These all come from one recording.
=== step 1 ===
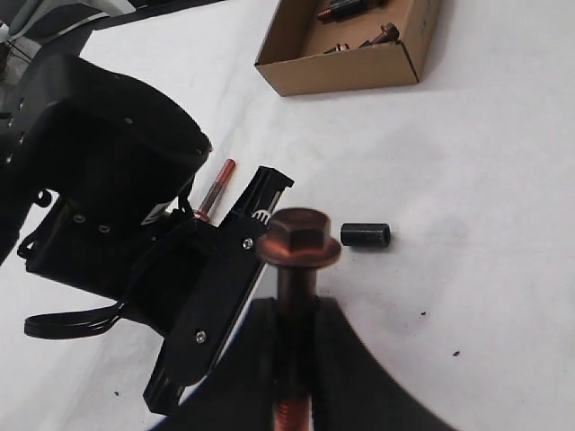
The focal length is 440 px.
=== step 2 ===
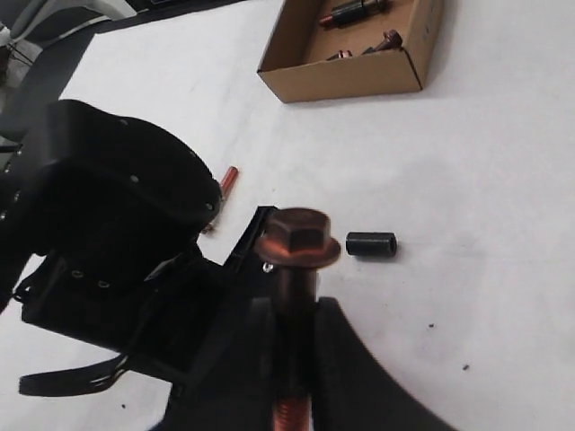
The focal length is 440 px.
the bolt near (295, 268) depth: 9.2 centimeters
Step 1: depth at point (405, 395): 7.0 centimeters
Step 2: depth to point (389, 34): 38.6 centimeters
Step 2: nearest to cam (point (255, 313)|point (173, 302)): point (255, 313)
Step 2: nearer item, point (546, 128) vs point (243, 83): point (546, 128)
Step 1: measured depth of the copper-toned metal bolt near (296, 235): 8.9 centimeters
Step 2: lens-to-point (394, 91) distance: 37.8 centimeters
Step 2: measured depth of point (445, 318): 28.2 centimeters
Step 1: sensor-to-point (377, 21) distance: 42.0 centimeters
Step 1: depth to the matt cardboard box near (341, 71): 38.0 centimeters
